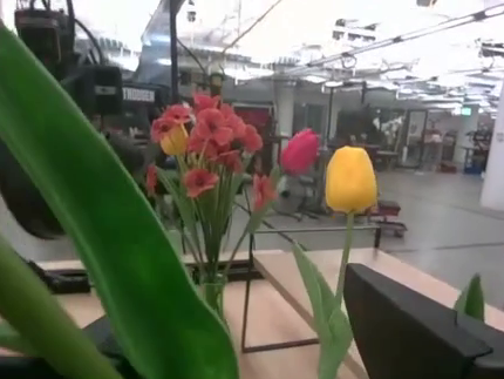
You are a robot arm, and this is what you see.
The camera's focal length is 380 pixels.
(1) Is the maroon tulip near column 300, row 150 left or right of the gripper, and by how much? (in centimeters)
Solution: Just about 5.8 cm to the right.
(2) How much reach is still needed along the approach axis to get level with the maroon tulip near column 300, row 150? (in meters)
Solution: It's 0.296 m.
